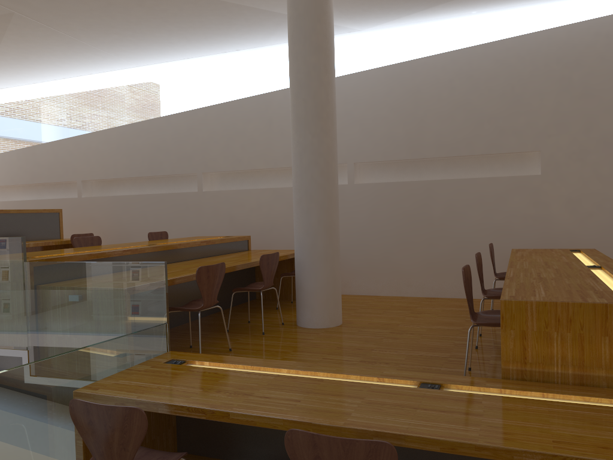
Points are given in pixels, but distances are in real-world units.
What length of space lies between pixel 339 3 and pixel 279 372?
427cm

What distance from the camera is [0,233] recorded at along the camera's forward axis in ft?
21.4

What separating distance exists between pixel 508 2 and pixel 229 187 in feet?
13.6

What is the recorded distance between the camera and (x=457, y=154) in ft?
20.0

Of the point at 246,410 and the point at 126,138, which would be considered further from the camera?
the point at 126,138

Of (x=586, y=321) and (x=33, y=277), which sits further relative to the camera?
(x=33, y=277)

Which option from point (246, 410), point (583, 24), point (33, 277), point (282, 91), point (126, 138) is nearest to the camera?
point (246, 410)

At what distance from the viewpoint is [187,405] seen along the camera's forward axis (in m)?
2.30

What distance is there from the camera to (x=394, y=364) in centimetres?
361

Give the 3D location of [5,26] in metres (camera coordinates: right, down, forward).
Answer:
(-3.57, -2.42, 6.30)

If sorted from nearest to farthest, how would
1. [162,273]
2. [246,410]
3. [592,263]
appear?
[246,410]
[162,273]
[592,263]

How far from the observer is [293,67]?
15.7ft

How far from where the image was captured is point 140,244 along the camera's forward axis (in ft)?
17.4

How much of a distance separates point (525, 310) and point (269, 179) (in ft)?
16.7

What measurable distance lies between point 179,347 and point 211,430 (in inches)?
48.7

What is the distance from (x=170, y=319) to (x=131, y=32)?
12.2 ft

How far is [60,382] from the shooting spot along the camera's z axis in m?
2.56

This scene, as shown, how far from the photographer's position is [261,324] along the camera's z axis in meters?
5.04

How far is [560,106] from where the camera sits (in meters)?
5.68

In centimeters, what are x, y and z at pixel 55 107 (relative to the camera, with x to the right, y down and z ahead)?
(-403, -196, 851)

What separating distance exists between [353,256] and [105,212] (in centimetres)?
397

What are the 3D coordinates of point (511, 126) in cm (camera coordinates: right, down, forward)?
(227, -115, 586)

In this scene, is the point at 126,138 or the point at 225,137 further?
the point at 126,138
